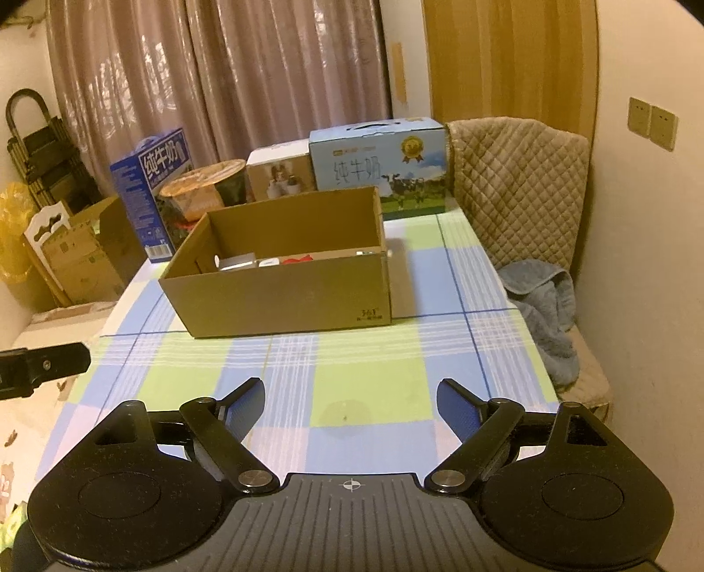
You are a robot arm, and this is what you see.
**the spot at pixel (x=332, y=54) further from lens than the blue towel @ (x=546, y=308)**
yes

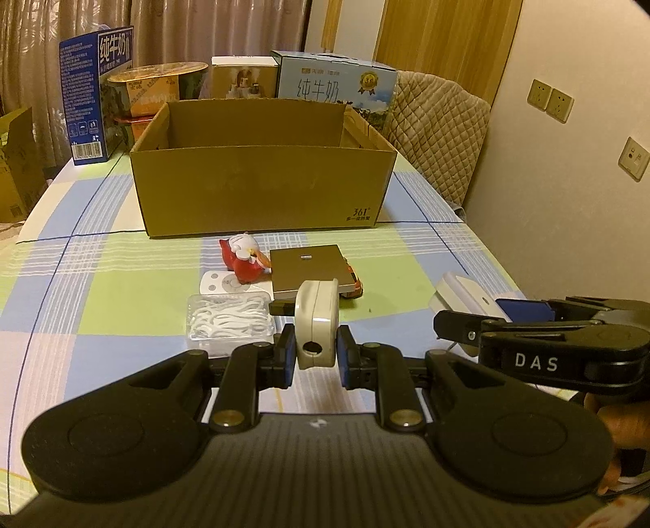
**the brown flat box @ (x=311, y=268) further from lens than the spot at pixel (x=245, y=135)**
no

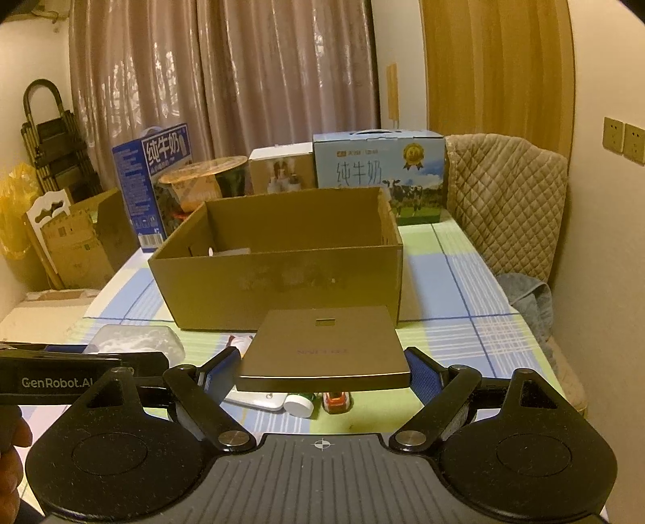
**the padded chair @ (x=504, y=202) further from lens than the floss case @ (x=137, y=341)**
yes

